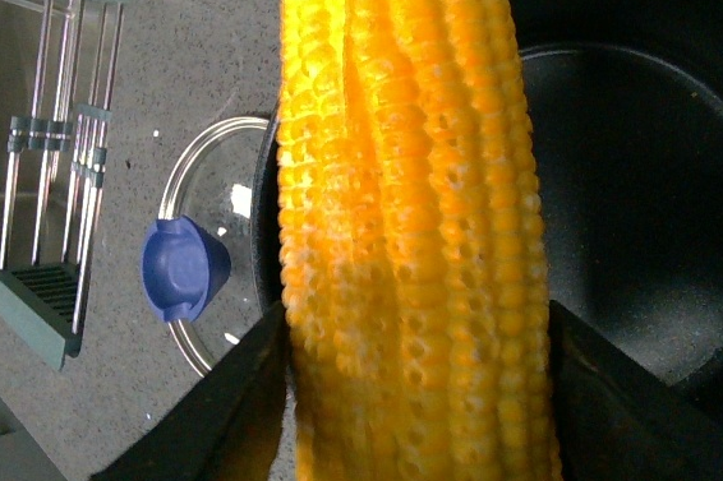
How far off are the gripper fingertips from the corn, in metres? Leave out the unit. 0.031
